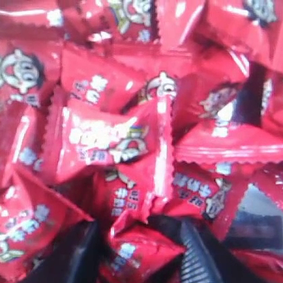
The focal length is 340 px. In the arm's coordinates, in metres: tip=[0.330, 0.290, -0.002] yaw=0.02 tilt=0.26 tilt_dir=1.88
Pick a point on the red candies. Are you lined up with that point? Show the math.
Red candies: pixel (108, 142)
Where the gripper would land: (139, 242)
Offset right in the image ≈ -0.009 m
Offset up in the image ≈ 0.036 m
Image right, in the arm's axes = (cos(yaw), sin(yaw)) = (cos(0.02), sin(0.02)) = (1.000, 0.020)
Image up, in the arm's axes = (-sin(yaw), cos(yaw)) = (-0.020, 1.000)
Move = offset right · image right + offset up · image up = -0.009 · (1.000, 0.020) + 0.036 · (-0.020, 1.000) = (-0.010, 0.036) m
Goal = tip + move = (0.330, 0.290) + (-0.010, 0.036) = (0.320, 0.326) m
Length of the move = √((-0.010)² + 0.036²) = 0.037 m
Lined up (within 0.02 m)? 0.037 ≥ 0.02, so no
